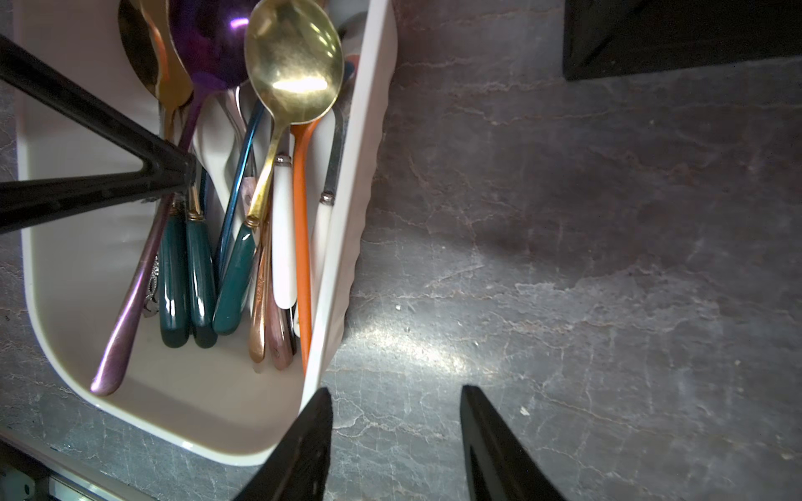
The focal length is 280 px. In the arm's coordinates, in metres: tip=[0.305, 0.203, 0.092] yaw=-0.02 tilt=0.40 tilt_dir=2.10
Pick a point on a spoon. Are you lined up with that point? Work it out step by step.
Spoon: at (293, 53)
Where the gripper would land: (426, 317)
Error right in the image ≈ -0.065 m
Error up in the image ≈ 0.134 m
Image right, in the arm's axes = (cos(yaw), sin(yaw)) = (cos(-0.02), sin(-0.02)) = (1.000, -0.020)
Image up, in the arm's axes = (-sin(yaw), cos(yaw)) = (0.020, 1.000)
Move = error right × image right + error up × image up = -0.065 × (1.000, -0.020) + 0.134 × (0.020, 1.000) = (-0.062, 0.135) m
Goal = tip + move = (0.305, 0.203) + (-0.062, 0.135) = (0.243, 0.338) m
Distance to move = √((-0.062)² + 0.135²) = 0.149 m
Lined up (within 0.02 m)? 0.149 ≥ 0.02, so no
